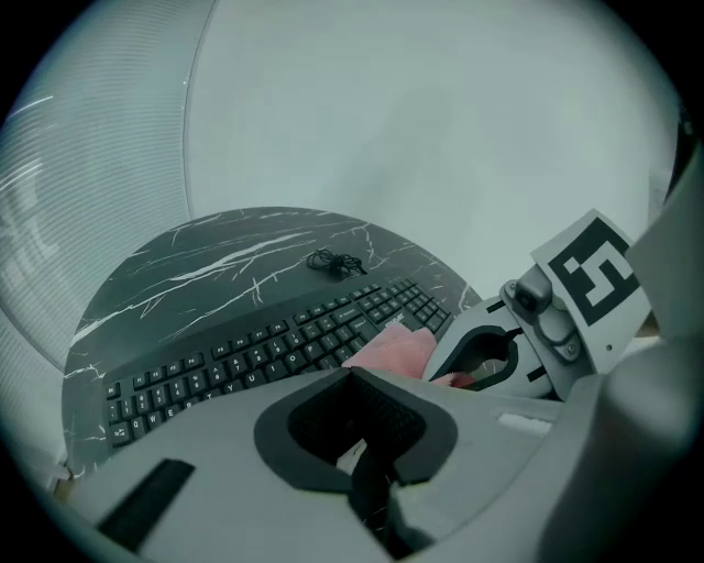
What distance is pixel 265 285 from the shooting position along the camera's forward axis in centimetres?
22.7

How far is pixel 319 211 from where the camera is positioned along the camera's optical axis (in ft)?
1.791

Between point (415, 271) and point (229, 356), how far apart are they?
14.57 inches

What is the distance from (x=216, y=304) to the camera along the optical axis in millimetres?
178

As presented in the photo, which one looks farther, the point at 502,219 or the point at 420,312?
the point at 502,219

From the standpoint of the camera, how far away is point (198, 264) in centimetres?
21.9

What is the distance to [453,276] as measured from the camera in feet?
1.349

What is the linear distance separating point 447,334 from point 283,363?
0.151 m

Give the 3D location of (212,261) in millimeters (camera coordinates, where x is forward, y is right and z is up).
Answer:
(234, -236, 36)

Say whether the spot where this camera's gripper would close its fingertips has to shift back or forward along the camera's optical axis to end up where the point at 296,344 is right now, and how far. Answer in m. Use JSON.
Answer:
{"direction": "forward", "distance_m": 0.038}

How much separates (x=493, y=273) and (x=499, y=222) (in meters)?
0.251

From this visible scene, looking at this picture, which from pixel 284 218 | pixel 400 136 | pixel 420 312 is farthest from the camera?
pixel 400 136

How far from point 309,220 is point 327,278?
0.266 m

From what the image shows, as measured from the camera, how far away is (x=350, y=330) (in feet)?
0.596

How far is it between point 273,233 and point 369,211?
459mm

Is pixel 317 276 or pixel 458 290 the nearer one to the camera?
pixel 317 276

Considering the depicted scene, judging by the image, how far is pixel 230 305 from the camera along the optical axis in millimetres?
184

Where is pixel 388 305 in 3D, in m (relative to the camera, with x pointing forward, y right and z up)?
(0.228, 0.052, -0.032)

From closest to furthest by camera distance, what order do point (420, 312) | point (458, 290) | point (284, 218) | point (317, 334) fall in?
point (317, 334) → point (420, 312) → point (458, 290) → point (284, 218)

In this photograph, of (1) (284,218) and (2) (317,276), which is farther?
(1) (284,218)

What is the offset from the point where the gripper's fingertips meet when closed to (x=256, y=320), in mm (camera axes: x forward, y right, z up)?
(46, -106, 14)

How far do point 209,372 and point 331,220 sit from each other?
0.481 m

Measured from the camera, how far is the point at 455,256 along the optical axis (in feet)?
2.301

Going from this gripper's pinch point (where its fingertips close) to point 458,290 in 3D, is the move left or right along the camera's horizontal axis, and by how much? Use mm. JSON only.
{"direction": "right", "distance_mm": 245}

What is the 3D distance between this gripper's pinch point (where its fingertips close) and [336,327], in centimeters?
7.3

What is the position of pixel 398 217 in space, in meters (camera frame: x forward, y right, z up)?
(0.670, 0.202, 0.281)

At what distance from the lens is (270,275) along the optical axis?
24.5cm
